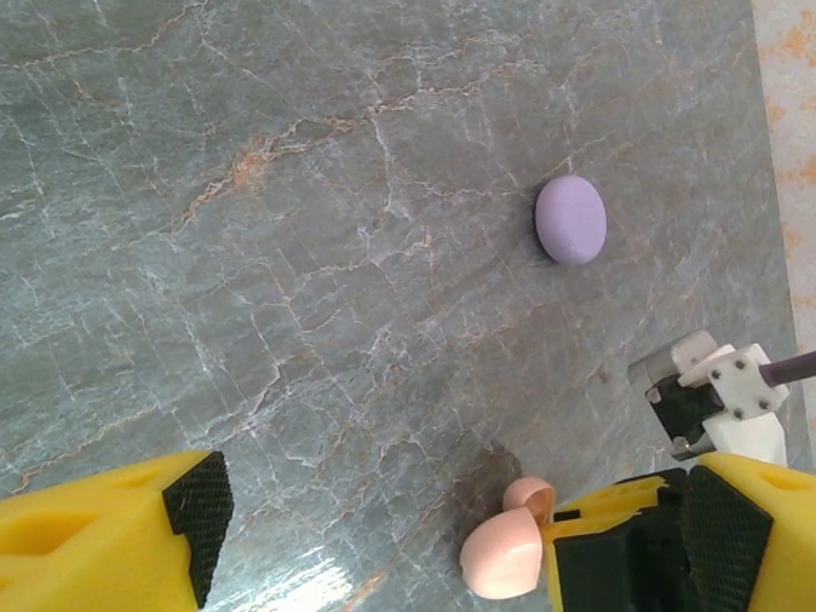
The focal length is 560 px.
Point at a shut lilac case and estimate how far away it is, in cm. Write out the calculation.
Position in the image: (571, 220)
Edge pixels: (570, 176), (570, 264)
Apparent size = 264 − 176 = 88 px
Real size ≈ 4.8 cm
Distance from the camera = focal length × real size / apparent size = 560 × 4.8 / 88 = 30.5 cm
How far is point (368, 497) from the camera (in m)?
0.224
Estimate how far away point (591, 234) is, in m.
0.306
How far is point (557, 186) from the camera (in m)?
0.301
